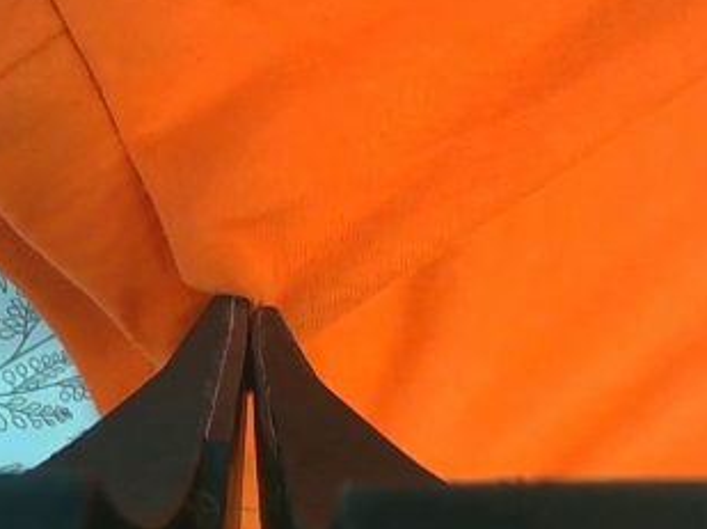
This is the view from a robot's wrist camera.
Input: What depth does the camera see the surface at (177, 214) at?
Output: 14.2 cm
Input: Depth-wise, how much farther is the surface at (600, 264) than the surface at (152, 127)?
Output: 4.7 cm
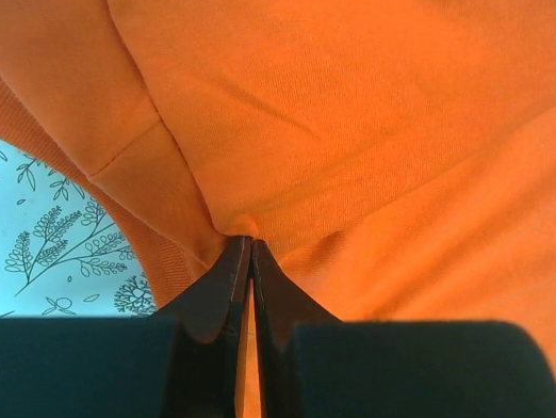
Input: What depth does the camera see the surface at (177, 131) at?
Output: 12.0 cm
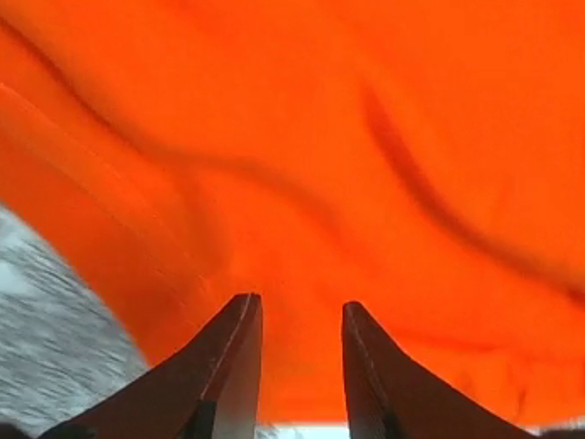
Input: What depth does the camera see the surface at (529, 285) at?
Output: 22.4 cm
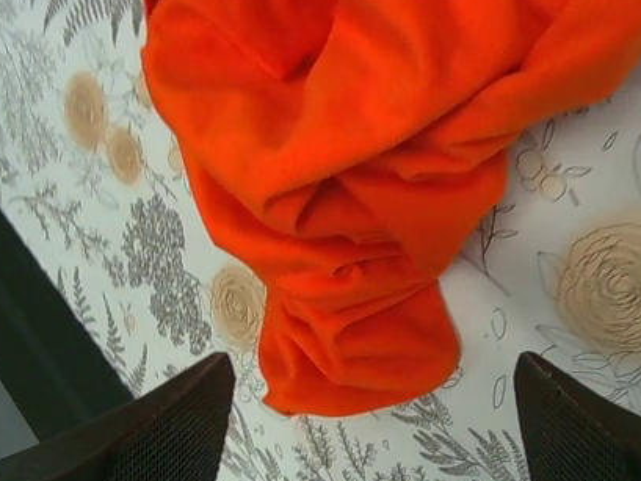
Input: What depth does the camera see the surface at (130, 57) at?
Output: 31.7 cm
